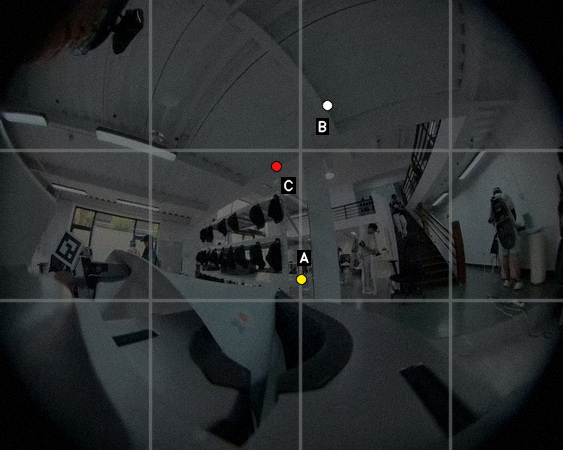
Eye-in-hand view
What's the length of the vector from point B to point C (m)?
The distance is about 1.12 meters.

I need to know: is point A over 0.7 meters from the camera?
yes

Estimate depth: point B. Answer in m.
Its depth is about 1.20 meters.

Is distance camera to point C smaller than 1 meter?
no

